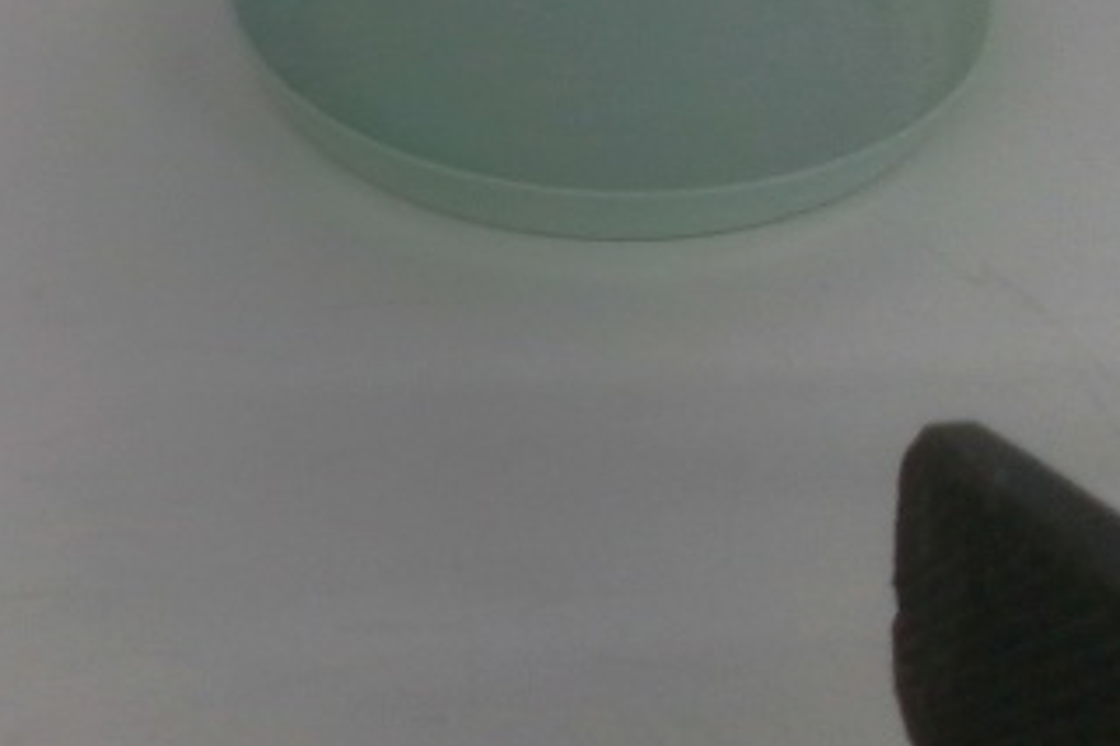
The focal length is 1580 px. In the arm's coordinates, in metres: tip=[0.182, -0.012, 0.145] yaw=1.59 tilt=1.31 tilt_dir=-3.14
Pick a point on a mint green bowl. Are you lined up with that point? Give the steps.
Mint green bowl: at (614, 12)
Going straight down, the gripper lands: below the image
Offset right in the image ≈ 0.063 m
Offset up in the image ≈ 0.277 m
Image right, in the arm's axes = (cos(yaw), sin(yaw)) = (cos(1.59), sin(1.59)) = (-0.019, 1.000)
Image up, in the arm's axes = (-sin(yaw), cos(yaw)) = (-1.000, -0.019)
Move = offset right * image right + offset up * image up = 0.063 * (-0.019, 1.000) + 0.277 * (-1.000, -0.019) = (-0.278, 0.058) m
Goal = tip + move = (0.182, -0.012) + (-0.278, 0.058) = (-0.096, 0.046) m
Length of the move = sqrt((-0.278)^2 + 0.058^2) = 0.284 m
Lined up (within 0.02 m)? 0.284 >= 0.02, so no
